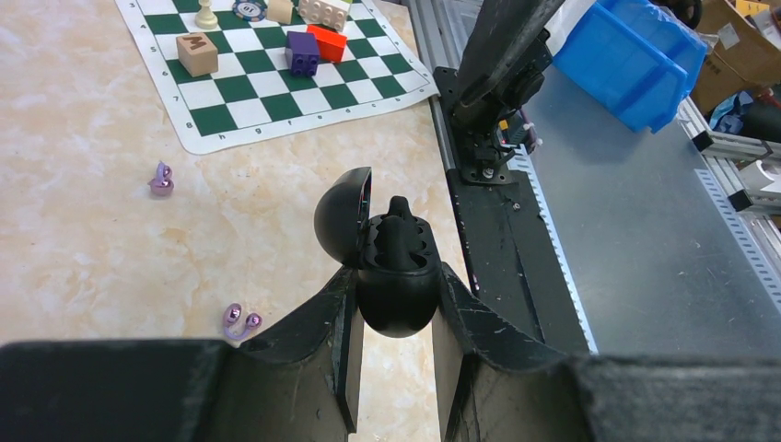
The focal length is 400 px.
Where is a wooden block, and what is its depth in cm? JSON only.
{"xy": [198, 53], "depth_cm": 40.9}
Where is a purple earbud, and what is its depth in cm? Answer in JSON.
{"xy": [239, 319], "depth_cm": 32.2}
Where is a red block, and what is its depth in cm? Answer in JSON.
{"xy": [327, 41], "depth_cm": 48.9}
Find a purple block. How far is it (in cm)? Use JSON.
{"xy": [301, 51], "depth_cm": 45.8}
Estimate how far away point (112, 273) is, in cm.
30.9
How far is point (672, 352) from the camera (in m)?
0.448
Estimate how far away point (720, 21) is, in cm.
225.6
